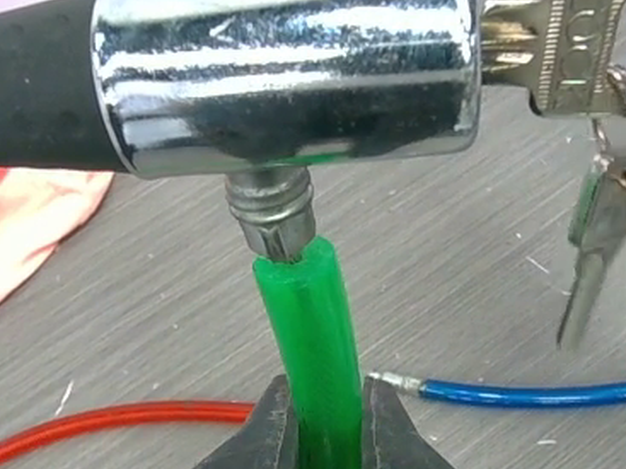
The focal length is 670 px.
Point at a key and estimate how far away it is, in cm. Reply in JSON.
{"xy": [548, 43], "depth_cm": 7.4}
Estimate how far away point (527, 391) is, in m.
0.374
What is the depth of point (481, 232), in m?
0.437
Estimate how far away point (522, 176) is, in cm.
45.2
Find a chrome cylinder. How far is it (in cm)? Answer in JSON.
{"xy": [287, 63], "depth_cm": 6.7}
